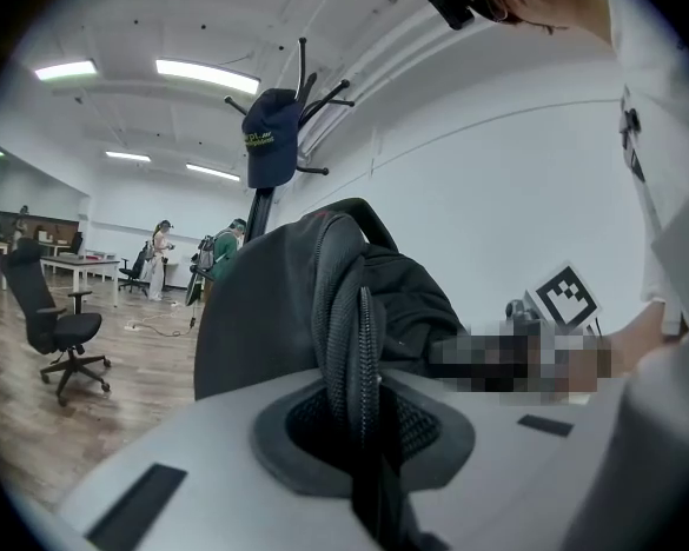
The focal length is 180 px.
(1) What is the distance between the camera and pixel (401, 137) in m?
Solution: around 1.27 metres
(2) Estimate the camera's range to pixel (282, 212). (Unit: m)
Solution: around 4.35 metres
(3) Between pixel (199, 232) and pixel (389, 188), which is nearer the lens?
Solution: pixel (389, 188)
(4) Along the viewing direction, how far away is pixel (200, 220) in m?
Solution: around 3.64 metres
